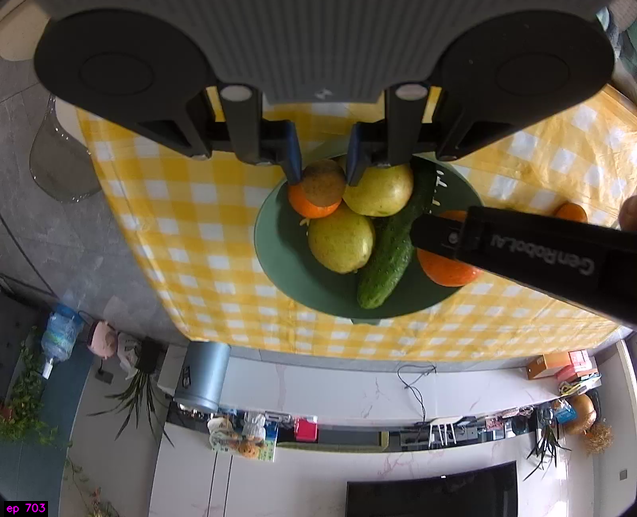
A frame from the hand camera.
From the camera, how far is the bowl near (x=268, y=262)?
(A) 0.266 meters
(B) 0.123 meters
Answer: A
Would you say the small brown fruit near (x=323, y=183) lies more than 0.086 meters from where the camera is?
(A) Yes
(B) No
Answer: A
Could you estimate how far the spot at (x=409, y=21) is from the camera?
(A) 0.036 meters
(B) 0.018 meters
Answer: A
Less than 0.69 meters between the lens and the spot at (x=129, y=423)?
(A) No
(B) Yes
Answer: A
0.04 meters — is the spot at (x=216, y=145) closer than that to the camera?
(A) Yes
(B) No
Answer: B
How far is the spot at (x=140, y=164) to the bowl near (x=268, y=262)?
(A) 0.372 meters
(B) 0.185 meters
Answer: B
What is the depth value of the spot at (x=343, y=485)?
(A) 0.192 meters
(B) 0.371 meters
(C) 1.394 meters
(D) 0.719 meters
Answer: C
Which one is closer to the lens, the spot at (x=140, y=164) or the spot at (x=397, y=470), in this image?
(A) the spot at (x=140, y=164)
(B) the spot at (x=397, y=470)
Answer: A
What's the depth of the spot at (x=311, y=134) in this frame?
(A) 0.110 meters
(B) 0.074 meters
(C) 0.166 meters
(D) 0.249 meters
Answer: D
